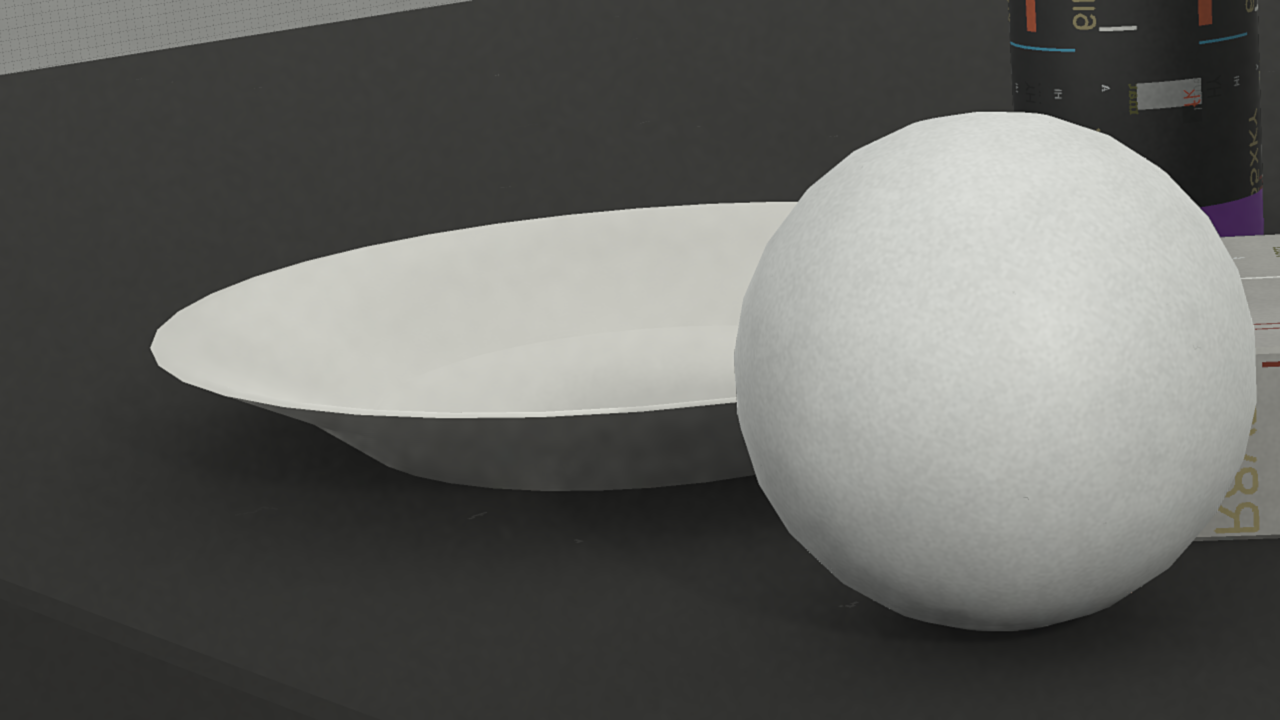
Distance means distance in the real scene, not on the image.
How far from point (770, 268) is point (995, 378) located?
3.7 cm

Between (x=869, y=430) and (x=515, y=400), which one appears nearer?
(x=869, y=430)

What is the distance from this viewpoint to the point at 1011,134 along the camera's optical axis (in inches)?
13.26

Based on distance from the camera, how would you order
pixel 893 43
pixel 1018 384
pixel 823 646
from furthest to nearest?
pixel 893 43 → pixel 823 646 → pixel 1018 384

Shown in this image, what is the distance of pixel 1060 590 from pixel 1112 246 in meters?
0.043

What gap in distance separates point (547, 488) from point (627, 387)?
0.052 metres

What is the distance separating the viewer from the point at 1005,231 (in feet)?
1.065

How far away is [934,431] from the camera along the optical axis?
0.322m

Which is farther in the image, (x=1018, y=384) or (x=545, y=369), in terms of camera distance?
(x=545, y=369)

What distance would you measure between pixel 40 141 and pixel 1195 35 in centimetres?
47.0

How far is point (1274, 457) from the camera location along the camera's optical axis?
38.1 cm

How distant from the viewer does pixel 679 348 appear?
51.2 centimetres

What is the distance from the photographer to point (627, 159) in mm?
764

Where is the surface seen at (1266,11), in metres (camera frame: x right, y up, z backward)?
(0.224, 0.125, -0.979)

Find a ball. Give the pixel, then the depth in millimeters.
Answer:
(995,371), 320 millimeters

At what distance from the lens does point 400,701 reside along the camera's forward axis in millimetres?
348

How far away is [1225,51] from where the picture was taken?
1.788ft

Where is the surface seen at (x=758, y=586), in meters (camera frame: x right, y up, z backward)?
(0.017, -0.032, -0.382)
